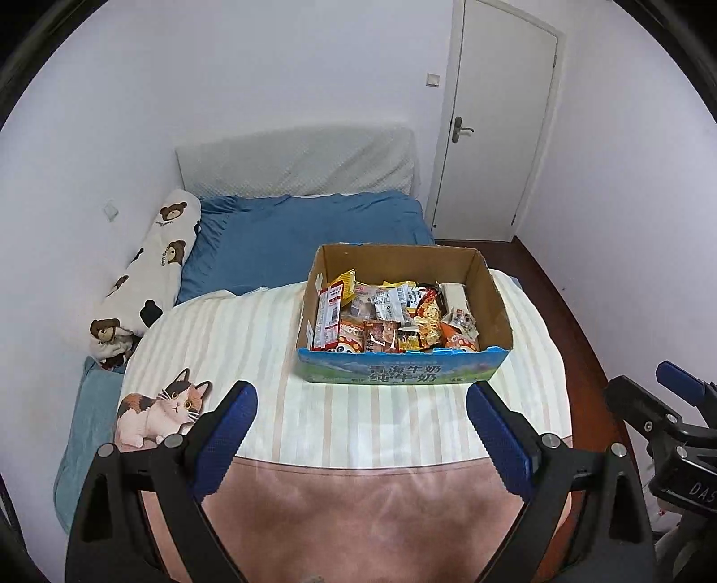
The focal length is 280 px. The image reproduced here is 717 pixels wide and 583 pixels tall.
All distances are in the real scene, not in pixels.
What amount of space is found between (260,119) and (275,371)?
1.552m

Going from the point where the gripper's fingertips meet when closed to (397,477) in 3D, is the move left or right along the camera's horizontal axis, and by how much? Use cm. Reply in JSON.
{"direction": "right", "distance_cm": 5.5}

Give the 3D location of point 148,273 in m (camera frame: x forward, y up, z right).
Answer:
(0.957, 0.140, -0.956)

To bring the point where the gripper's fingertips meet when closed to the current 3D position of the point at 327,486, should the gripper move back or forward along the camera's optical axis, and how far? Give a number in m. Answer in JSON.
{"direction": "forward", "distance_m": 0.212}

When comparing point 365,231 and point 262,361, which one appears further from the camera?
point 365,231

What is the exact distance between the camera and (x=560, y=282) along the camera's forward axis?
1691 millimetres

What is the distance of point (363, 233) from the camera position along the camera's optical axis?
1.320 meters

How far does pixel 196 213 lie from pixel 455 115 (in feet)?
5.572

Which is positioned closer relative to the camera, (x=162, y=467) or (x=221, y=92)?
(x=162, y=467)

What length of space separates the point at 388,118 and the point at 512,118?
92.3 centimetres

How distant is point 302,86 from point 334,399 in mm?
1631

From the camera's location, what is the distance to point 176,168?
51.87 inches

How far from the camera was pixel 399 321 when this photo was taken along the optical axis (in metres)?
0.468

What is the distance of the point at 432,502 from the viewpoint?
32.6 cm

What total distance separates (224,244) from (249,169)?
571 millimetres

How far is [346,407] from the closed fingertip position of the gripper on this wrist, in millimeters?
322

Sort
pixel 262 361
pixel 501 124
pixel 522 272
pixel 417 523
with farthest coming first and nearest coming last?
pixel 522 272
pixel 501 124
pixel 262 361
pixel 417 523

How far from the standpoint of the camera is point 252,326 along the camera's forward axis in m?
0.509

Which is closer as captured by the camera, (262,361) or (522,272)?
(262,361)

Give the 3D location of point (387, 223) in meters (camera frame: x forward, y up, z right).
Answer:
(1.382, 0.424, 0.140)

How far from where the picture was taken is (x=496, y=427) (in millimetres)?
82

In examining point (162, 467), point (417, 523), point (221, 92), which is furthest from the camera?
point (221, 92)

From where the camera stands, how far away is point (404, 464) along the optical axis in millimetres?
367

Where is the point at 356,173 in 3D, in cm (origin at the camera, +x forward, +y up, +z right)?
(159.3, 82.4, -2.8)

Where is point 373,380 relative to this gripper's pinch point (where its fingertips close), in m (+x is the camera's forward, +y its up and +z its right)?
(0.307, -0.090, 0.021)

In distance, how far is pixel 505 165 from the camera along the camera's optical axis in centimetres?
168.0

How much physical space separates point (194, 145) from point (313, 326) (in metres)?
1.614
